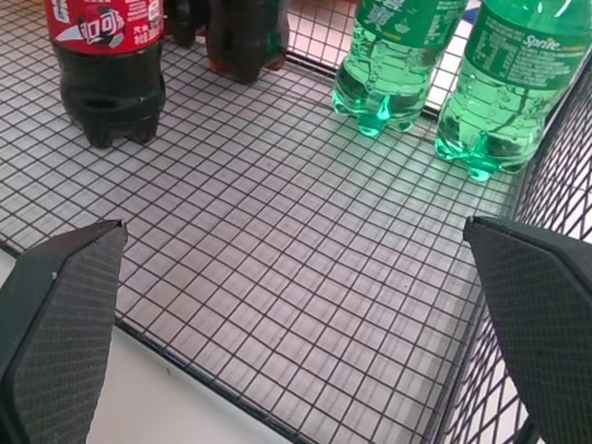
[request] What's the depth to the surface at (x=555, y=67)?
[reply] 277 millimeters.
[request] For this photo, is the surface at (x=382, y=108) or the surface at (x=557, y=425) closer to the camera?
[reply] The surface at (x=557, y=425) is nearer.
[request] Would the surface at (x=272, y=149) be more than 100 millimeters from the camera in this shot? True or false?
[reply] True.
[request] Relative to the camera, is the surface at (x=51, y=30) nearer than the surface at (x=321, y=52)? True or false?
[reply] True.
